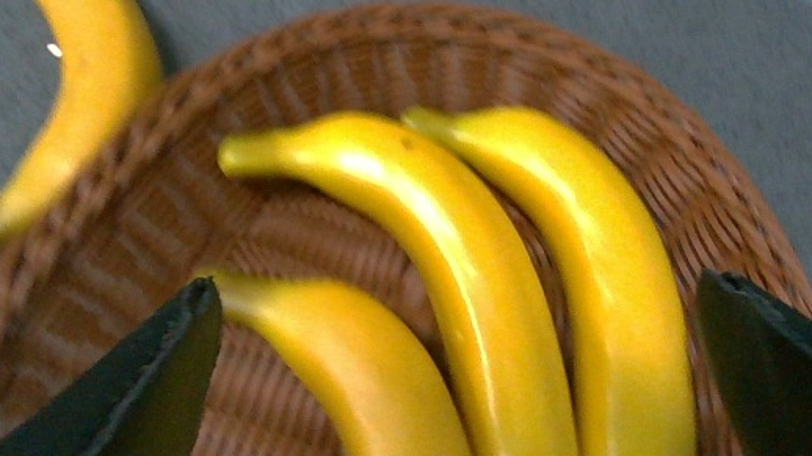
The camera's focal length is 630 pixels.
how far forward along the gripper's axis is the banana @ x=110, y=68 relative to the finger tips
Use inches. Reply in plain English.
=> The forward offset of the banana @ x=110, y=68 from the gripper's fingertips along the tool axis is 6.4 inches.
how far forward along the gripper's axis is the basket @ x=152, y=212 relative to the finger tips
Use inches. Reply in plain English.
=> The forward offset of the basket @ x=152, y=212 from the gripper's fingertips along the tool axis is 4.2 inches.
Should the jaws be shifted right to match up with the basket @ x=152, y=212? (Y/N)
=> N
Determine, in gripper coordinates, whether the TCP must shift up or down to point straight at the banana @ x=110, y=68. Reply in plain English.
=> In the gripper frame, pointing straight at the banana @ x=110, y=68 requires the gripper to move down.
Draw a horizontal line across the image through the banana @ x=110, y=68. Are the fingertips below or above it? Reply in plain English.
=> In the image, the fingertips are below the banana @ x=110, y=68.
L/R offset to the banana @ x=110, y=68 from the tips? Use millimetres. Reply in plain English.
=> The side offset from the fingertips to the banana @ x=110, y=68 works out to 124 millimetres to the left.
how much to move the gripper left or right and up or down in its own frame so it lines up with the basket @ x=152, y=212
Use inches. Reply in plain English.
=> Aligning the claw with the basket @ x=152, y=212 in the end effector's frame takes 3.6 inches to the left and 2.4 inches down.
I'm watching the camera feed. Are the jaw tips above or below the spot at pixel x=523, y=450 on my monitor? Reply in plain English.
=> In the picture, the jaw tips are above the spot at pixel x=523, y=450.
